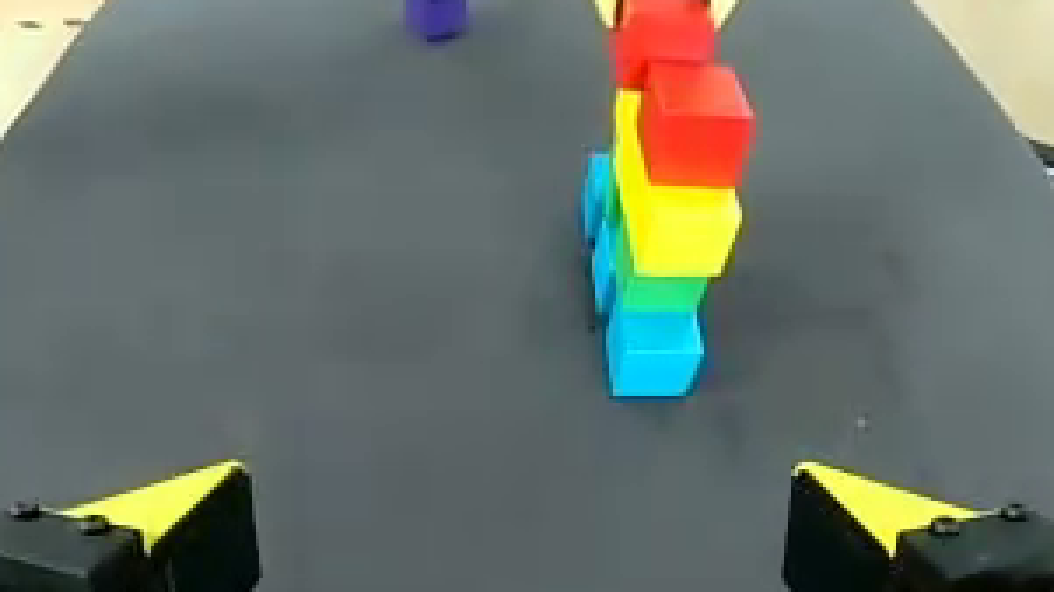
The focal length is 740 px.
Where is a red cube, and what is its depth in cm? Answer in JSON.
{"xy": [702, 120], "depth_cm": 22.5}
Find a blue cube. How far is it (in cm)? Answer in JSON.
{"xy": [653, 348], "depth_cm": 26.8}
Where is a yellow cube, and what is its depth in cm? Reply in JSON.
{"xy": [677, 225], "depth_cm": 23.8}
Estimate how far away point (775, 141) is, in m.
0.418
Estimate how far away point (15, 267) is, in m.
0.288
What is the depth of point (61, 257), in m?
0.297
